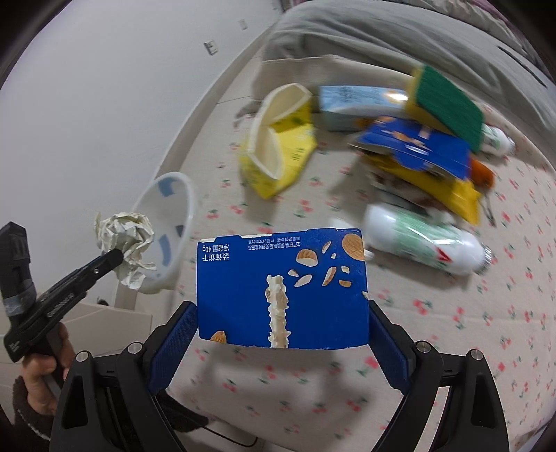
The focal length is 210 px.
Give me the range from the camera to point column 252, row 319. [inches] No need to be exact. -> About 4 inches.
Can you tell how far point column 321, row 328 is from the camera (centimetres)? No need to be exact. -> 9 centimetres or so.
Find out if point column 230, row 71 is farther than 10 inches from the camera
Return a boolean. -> True
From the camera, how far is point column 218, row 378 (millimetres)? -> Around 151 millimetres.
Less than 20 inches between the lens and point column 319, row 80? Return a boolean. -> True
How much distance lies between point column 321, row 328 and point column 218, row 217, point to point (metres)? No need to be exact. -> It's about 0.15 metres.
